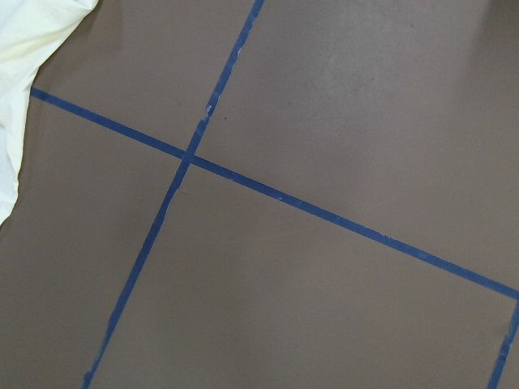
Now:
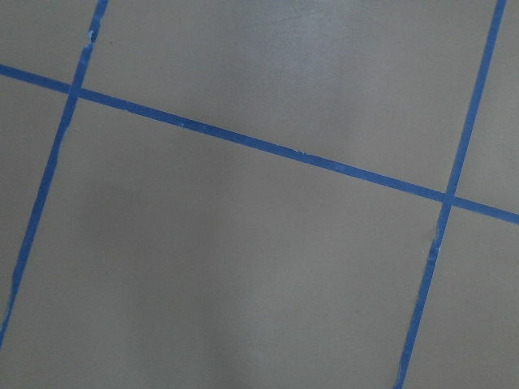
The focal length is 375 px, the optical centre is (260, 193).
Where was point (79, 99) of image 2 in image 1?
[190, 165]
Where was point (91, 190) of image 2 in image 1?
[190, 249]
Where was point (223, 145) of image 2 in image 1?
[315, 221]
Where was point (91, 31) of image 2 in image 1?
[209, 106]
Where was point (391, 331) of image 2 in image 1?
out of view
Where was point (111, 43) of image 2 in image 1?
[226, 118]
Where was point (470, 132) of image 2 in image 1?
out of view
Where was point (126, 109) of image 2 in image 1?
[231, 179]
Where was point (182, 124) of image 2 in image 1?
[280, 198]
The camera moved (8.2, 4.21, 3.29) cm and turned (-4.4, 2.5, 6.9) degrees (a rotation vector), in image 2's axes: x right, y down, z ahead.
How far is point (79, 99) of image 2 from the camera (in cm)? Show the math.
Match in image 1: (190, 165)
Lens distortion: small
With the camera's turn undone = (190, 165) rotated by (4.4, -2.5, -6.9) degrees = (168, 145)
Shift in x = 168 − 79 = 89 px
Pixels from centre = 168 − 260 = -92 px
Depth = (focal length × move right − pixels from centre × move ahead) ÷ shift = (375 × 8.2 − (-92) × 3.29) ÷ 89 = (3075 − (-302.68)) ÷ 89 = 3377.68 ÷ 89 = 38.0 cm
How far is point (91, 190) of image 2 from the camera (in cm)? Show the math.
Match in image 1: (190, 249)
Lens distortion: small
With the camera's turn undone = (190, 249) rotated by (4.4, -2.5, -6.9) degrees = (179, 229)
Shift in x = 179 − 91 = 88 px
Pixels from centre = 179 − 260 = -81 px
Depth = (focal length × move right − pixels from centre × move ahead) ÷ shift = (375 × 8.2 − (-81) × 3.29) ÷ 88 = (3075 − (-266.49)) ÷ 88 = 3341.49 ÷ 88 = 38.0 cm
